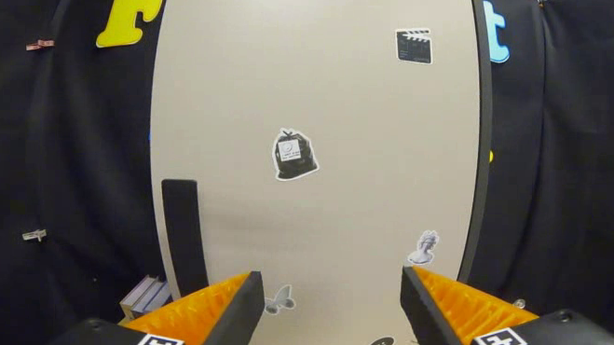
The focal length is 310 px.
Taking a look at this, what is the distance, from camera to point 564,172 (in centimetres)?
80.6

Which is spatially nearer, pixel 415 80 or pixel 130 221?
pixel 415 80

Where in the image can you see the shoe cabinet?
(324,104)

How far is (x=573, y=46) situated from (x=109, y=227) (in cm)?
166.1

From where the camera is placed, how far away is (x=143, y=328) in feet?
0.307

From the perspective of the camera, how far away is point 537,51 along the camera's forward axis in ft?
2.625

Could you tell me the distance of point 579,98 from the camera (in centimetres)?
70.0

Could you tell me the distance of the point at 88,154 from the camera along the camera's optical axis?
2.372 feet

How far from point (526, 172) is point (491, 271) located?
0.463 m

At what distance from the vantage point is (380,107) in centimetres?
29.7

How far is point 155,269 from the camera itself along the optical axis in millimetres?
784

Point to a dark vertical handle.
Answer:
(184, 234)

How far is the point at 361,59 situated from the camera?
284mm

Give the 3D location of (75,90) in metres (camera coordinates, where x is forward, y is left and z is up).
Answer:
(0.700, 0.714, 0.256)

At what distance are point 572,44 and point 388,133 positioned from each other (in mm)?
1029

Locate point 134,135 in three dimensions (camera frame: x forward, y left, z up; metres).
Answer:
(0.768, 0.493, 0.107)

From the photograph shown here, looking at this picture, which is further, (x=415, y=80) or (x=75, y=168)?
(x=75, y=168)

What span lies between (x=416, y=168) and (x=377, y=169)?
46 mm
